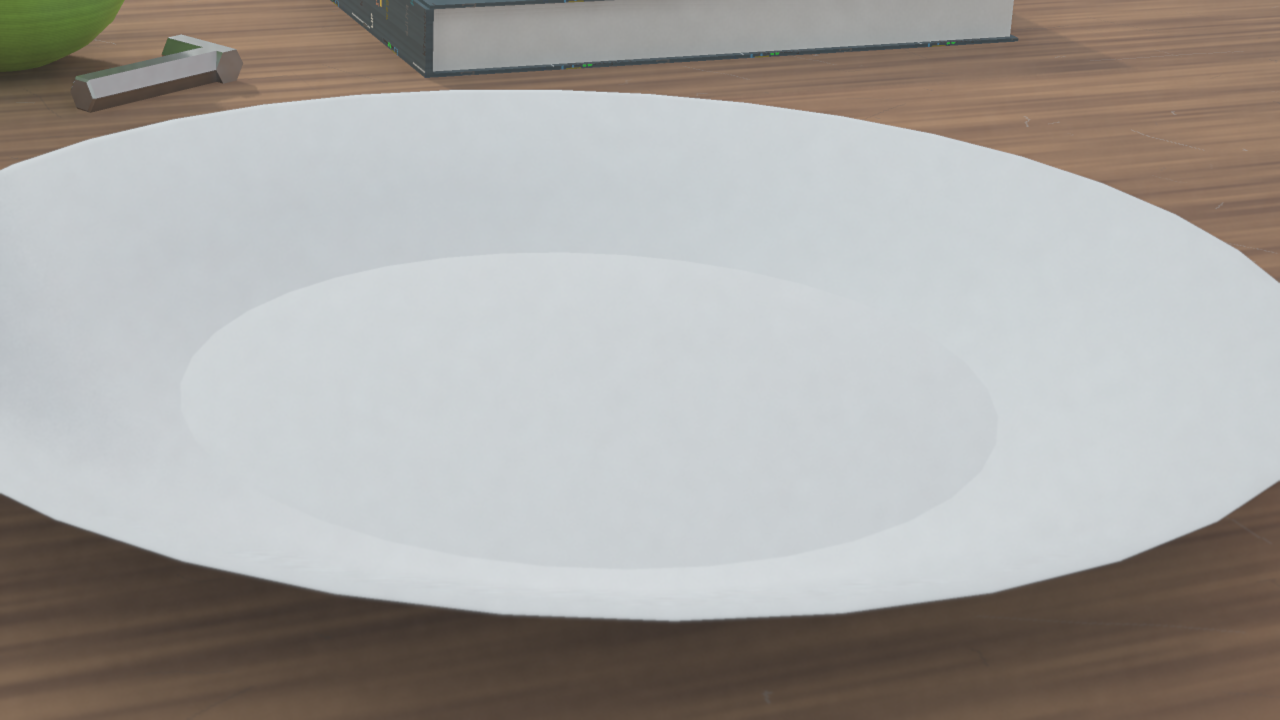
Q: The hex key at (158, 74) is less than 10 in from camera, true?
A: no
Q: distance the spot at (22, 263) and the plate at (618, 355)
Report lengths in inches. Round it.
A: Measured point to point, the spot at (22, 263) and the plate at (618, 355) are 4 in apart.
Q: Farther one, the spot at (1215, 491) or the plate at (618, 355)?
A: Of the spot at (1215, 491) and the plate at (618, 355), the more remote from the camera is the plate at (618, 355).
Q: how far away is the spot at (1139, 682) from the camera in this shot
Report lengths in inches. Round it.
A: Measured from the camera, the spot at (1139, 682) is 13 in away.
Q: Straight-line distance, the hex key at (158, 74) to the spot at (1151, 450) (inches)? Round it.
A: The Euclidean distance from the hex key at (158, 74) to the spot at (1151, 450) measures 11 in.
